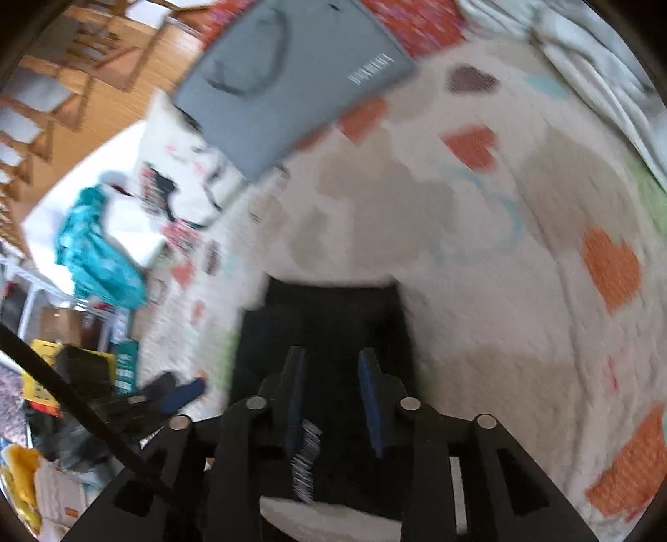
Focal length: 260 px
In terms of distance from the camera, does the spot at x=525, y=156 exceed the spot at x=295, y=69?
no
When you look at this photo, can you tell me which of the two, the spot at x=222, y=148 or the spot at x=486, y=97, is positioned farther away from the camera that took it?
the spot at x=222, y=148
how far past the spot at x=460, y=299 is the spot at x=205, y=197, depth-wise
33.0 centimetres
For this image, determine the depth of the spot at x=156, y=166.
45.7 centimetres
